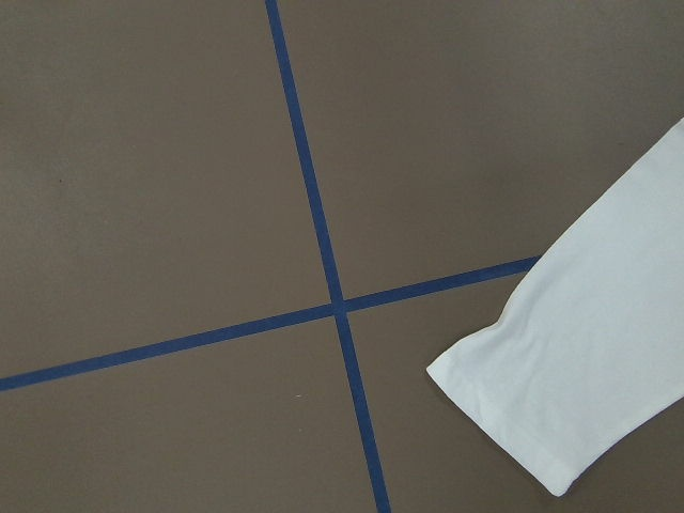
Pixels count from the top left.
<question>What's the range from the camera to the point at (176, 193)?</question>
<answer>16.6 inches</answer>
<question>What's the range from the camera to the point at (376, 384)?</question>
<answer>15.3 inches</answer>
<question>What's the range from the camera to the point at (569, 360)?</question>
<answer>15.1 inches</answer>
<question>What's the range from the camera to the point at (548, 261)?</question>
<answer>15.6 inches</answer>
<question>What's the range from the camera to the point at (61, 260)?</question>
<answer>16.4 inches</answer>
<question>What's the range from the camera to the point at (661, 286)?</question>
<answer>15.3 inches</answer>
